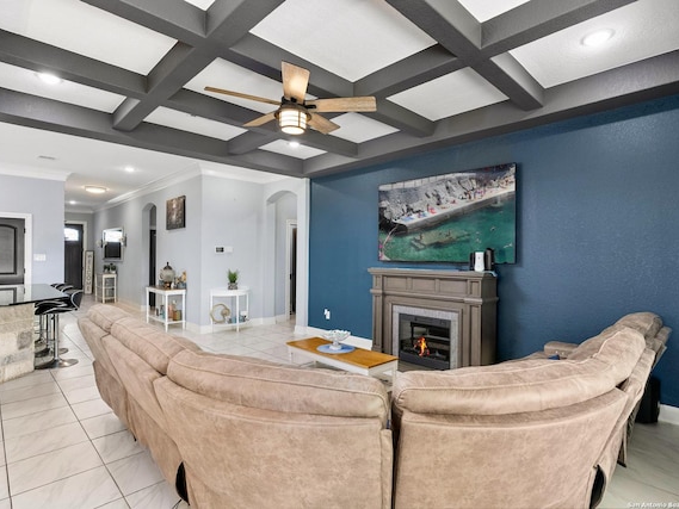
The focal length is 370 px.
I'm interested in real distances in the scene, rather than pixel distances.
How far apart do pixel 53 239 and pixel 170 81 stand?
5.53 m

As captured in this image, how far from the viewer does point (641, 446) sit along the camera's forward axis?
102 inches

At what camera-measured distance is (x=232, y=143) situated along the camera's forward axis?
491 centimetres

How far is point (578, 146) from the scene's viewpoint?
346 cm

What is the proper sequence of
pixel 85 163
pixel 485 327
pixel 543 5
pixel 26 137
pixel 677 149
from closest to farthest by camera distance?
pixel 543 5 < pixel 677 149 < pixel 485 327 < pixel 26 137 < pixel 85 163

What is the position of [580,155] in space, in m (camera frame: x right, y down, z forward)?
(2.28, -0.94, 3.45)

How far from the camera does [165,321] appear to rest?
6.42 m

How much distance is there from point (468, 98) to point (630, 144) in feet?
4.78

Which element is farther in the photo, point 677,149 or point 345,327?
point 345,327

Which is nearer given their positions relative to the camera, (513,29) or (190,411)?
(190,411)

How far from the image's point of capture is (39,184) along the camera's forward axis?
21.9ft

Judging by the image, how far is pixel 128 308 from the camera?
29.6 feet

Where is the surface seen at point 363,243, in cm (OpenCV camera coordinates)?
(35, -16, 543)

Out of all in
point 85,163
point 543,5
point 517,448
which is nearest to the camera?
point 517,448

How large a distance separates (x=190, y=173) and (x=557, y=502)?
669 cm

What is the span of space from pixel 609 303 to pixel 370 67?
9.64 ft

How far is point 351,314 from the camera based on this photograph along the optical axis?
5.54 m

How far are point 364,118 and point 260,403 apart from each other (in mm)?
3526

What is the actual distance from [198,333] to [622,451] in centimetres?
581

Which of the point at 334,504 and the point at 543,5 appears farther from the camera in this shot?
the point at 543,5

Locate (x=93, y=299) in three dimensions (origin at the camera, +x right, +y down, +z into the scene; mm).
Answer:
(-6852, 1266, 10526)

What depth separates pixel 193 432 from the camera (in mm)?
1360

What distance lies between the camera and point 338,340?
3.77 metres
